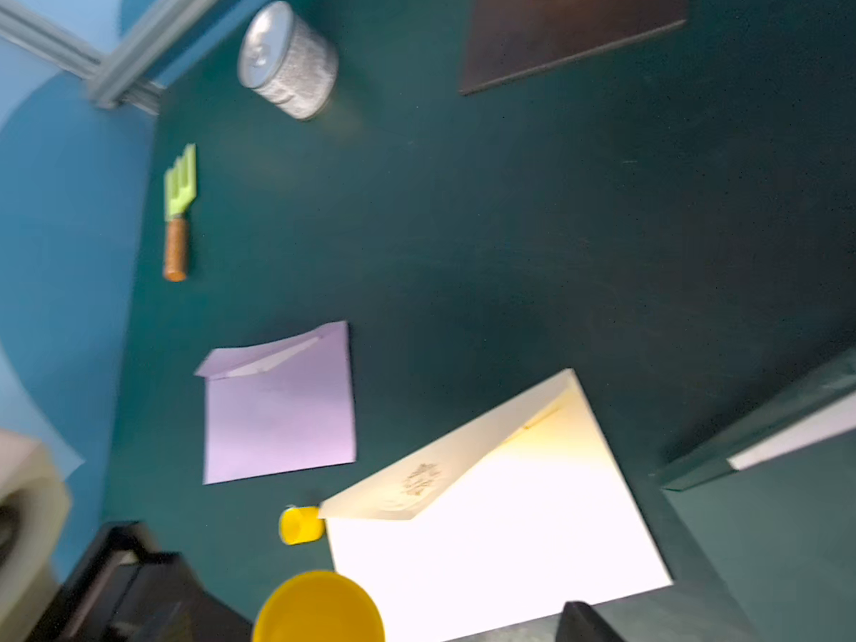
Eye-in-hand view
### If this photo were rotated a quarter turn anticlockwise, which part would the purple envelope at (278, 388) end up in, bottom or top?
bottom

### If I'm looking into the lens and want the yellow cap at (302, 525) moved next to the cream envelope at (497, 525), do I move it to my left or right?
left

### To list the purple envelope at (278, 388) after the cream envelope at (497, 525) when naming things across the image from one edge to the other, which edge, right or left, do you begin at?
right

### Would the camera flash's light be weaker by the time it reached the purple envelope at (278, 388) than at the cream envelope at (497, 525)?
yes

